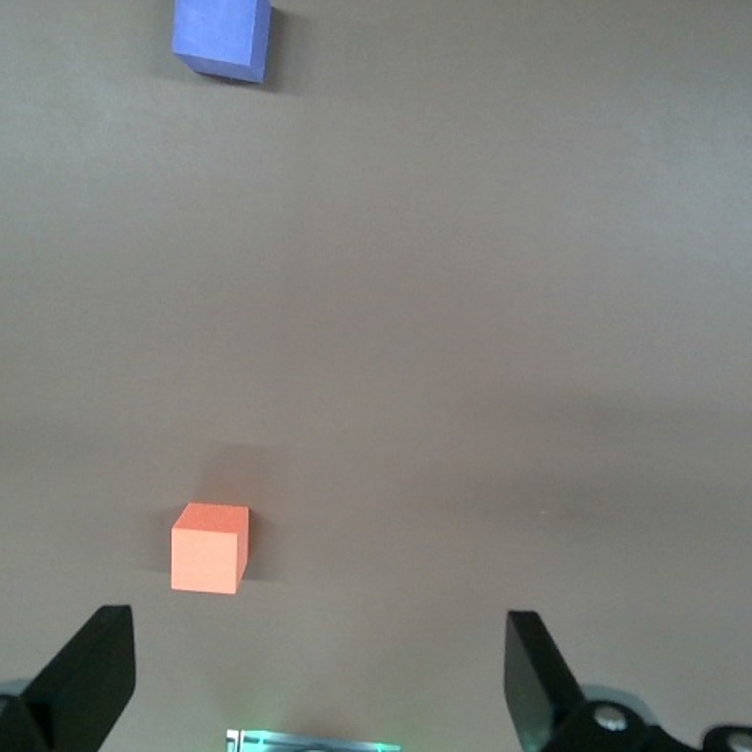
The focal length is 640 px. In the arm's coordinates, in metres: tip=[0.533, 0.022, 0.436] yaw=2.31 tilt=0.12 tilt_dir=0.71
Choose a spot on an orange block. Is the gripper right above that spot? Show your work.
Orange block: pixel (208, 535)
Spot straight below the gripper: (351, 347)
Gap right in the image: about -0.132 m
Gap up in the image: about -0.160 m
Image right, in the arm's axes = (cos(yaw), sin(yaw)) = (cos(2.31), sin(2.31)) = (-0.674, 0.739)
Image up, in the arm's axes = (-sin(yaw), cos(yaw)) = (-0.739, -0.674)
Move = gap right * image right + gap up * image up = -0.132 * (-0.674, 0.739) + (-0.160) * (-0.739, -0.674) = (0.207, 0.010) m
Goal = tip + move = (0.533, 0.022) + (0.207, 0.010) = (0.740, 0.032) m
Distance to move = sqrt(0.207^2 + 0.010^2) = 0.207 m
Lined up (within 0.02 m)? 0.207 >= 0.02, so no
